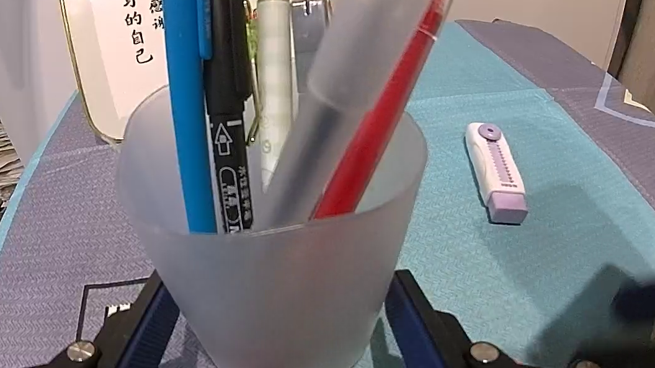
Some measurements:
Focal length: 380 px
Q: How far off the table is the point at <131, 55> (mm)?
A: ~52 mm
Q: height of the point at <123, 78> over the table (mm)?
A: ~40 mm
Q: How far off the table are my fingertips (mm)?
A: ~29 mm
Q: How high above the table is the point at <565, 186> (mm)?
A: ~0 mm
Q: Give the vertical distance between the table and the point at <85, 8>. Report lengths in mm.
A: ~90 mm
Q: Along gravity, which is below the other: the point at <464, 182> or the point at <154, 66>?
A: the point at <464, 182>
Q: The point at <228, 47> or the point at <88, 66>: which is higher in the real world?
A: the point at <228, 47>
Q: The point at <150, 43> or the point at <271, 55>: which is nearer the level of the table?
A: the point at <150, 43>
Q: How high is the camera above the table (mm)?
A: ~142 mm
